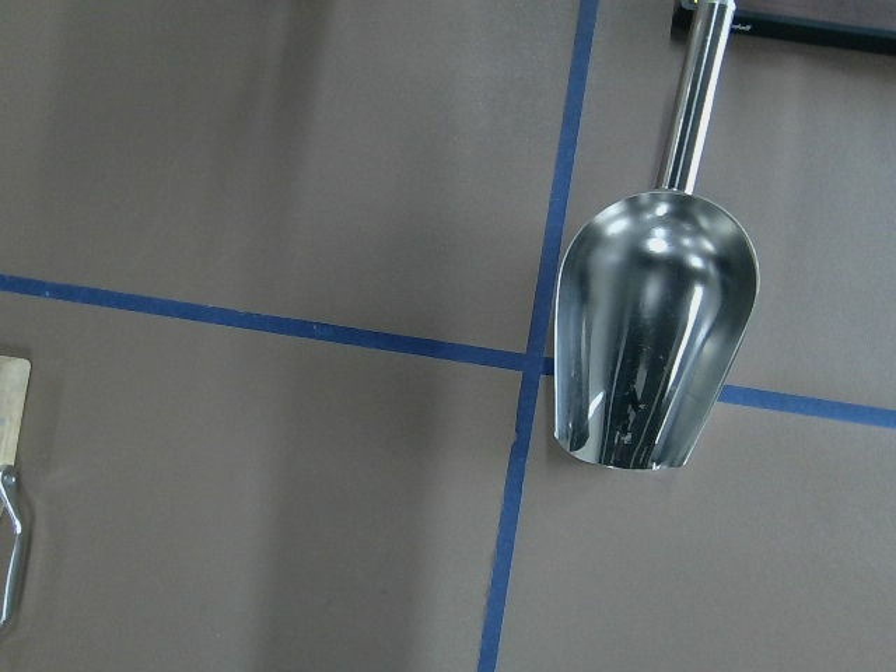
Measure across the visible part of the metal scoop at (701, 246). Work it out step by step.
Real span ≈ 7.8 cm
Edges: (603, 212), (756, 265)
Span in pixels = √((756 − 603)² + (265 − 212)²) = 162 px
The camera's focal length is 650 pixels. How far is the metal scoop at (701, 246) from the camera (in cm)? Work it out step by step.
Depth = focal length × real span ÷ span in pixels = 650 × 7.8 ÷ 162 = 31.3 cm
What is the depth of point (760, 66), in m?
0.363
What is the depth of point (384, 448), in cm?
36.6
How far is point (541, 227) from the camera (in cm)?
36.7
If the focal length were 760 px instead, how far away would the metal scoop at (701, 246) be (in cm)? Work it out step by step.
Depth = focal length × real span ÷ span in pixels = 760 × 7.8 ÷ 162 = 36.6 cm
